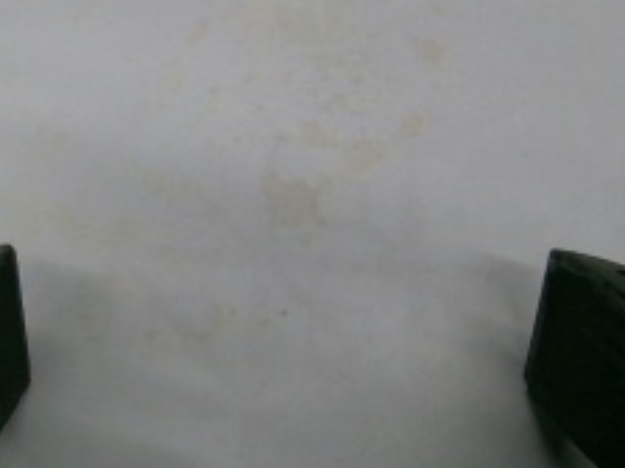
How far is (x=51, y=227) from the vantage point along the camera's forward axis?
0.108 meters

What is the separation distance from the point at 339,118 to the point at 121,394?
71 millimetres

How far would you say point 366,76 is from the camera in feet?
0.445

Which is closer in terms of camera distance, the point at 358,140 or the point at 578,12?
the point at 358,140

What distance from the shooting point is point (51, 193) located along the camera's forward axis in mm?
111

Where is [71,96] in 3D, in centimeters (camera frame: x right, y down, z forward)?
(-5.1, -2.9, 12.3)

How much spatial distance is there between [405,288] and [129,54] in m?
0.077

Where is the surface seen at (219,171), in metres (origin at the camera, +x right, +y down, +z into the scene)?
(-0.019, -0.012, 0.119)

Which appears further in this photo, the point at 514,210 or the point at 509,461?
the point at 514,210

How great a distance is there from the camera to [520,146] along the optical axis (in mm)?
133

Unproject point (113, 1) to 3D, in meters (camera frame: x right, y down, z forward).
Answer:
(-0.046, -0.054, 0.137)

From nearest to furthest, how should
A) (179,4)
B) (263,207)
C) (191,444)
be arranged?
(191,444) → (263,207) → (179,4)

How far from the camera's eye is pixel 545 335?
9.1cm

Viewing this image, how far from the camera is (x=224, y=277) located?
0.109 metres

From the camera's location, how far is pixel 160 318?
103mm

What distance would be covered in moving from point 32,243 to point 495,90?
0.102m

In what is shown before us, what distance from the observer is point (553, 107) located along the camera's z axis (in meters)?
0.139

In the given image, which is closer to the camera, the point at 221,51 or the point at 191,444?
the point at 191,444

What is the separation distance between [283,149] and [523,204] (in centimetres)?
4.8

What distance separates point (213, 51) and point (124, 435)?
0.084 meters

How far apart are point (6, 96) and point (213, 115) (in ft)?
0.143

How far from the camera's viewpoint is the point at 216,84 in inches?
5.09

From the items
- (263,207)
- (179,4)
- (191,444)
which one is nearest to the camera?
(191,444)
